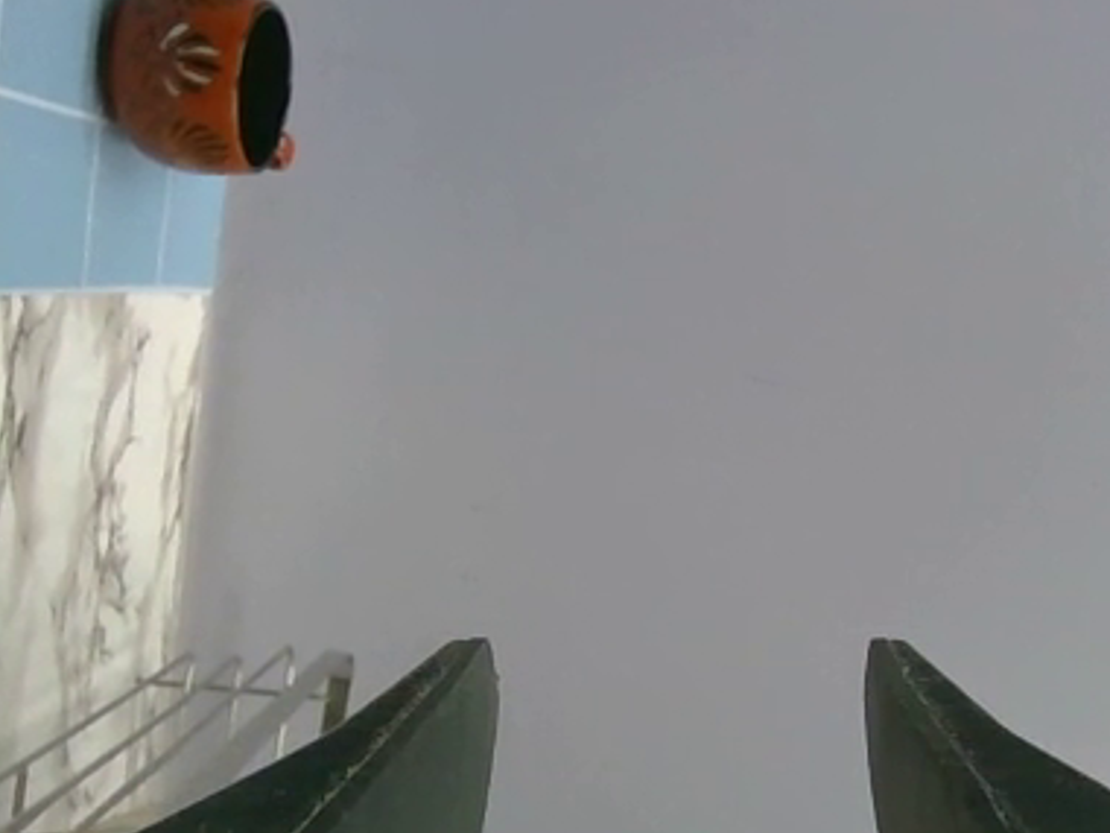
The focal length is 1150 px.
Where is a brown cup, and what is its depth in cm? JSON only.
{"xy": [200, 51], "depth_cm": 45.6}
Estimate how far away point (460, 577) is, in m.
0.71
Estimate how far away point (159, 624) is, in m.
0.66
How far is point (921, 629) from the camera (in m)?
0.72
